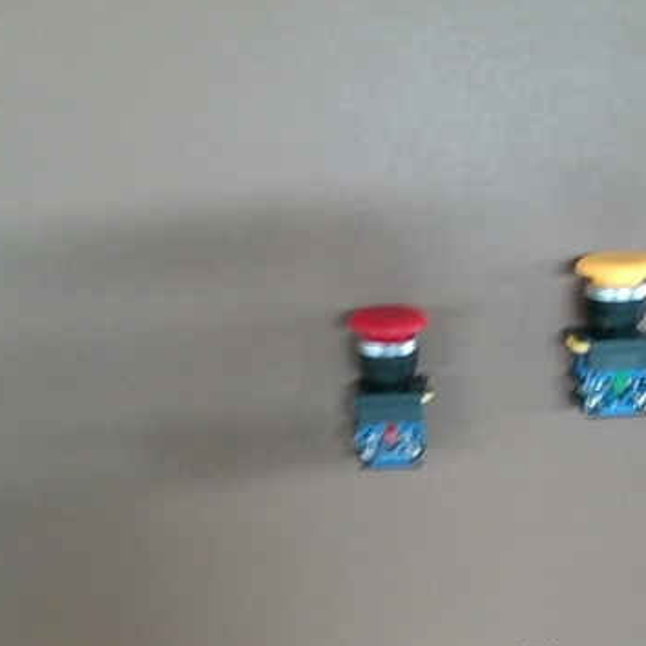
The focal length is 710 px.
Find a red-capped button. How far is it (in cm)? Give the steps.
Pixel: (387, 323)
Endpoints: (349, 323), (426, 323)
Apparent span = 426 - 349 = 77 px
True span ≈ 3.7 cm
Distance from the camera = focal length * true span / apparent span = 710 * 3.7 / 77 = 34.1 cm
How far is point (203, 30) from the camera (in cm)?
31.3
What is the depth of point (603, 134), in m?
0.330
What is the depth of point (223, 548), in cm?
39.9
